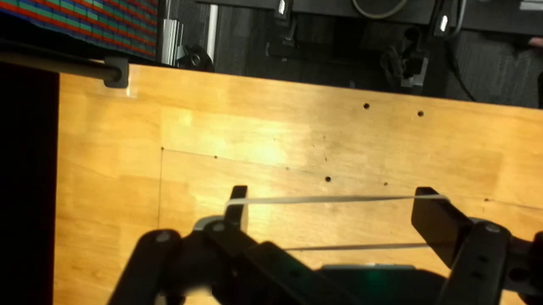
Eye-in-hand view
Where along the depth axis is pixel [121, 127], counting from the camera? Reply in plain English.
Looks like 22.8 in.

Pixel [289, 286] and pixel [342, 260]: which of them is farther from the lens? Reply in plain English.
I think pixel [342, 260].

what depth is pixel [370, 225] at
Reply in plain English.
The depth is 20.1 in.

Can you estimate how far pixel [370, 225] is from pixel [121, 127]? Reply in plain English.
~18.8 in

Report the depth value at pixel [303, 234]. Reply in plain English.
Maybe 21.0 in.

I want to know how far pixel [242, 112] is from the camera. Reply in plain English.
20.9 in from the camera.

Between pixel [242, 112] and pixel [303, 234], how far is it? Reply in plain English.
Roughly 9.2 in.

